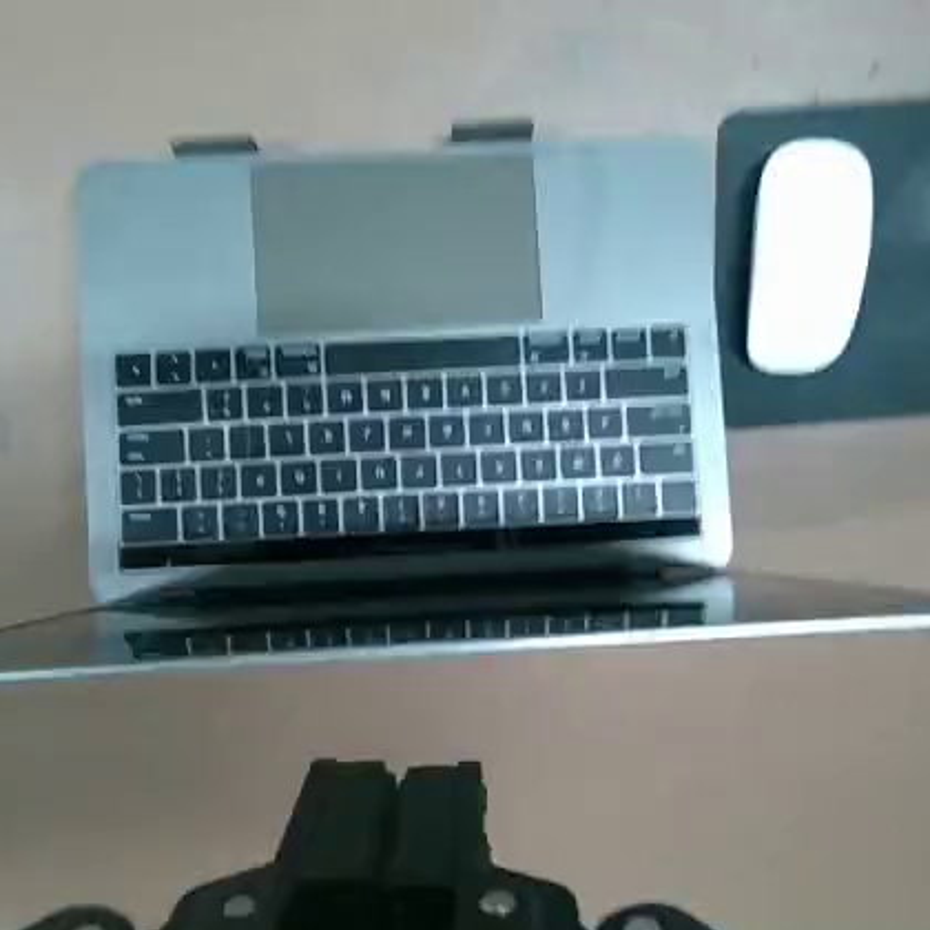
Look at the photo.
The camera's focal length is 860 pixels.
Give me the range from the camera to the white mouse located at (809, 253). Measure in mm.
424mm.

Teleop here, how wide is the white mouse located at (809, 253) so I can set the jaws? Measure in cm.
6.1cm.

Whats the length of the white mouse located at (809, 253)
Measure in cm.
11.5cm.

